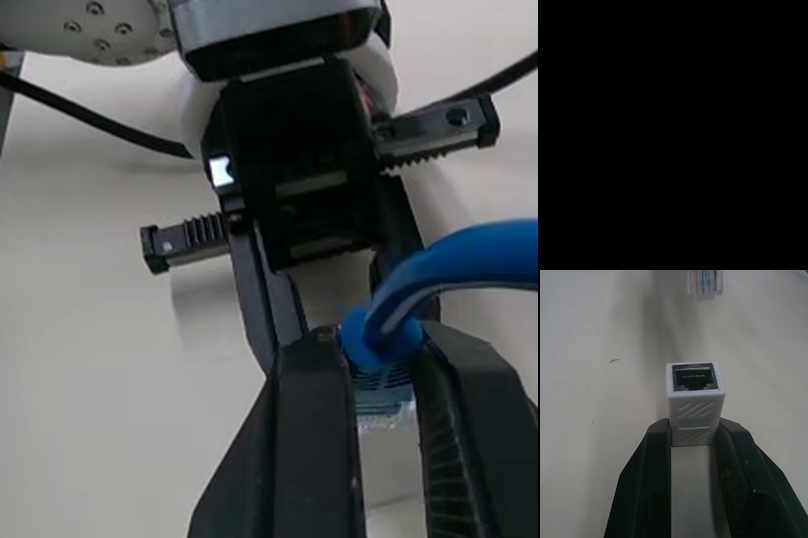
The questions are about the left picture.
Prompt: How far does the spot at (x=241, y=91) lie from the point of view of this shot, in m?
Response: 0.164

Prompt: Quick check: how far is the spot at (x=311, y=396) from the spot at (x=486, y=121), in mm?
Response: 122

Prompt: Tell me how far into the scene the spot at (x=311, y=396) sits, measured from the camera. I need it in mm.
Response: 74

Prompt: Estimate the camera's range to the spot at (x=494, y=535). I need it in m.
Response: 0.061

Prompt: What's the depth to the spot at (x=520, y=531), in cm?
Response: 6.0

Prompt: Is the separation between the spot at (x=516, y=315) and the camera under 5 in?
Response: nope

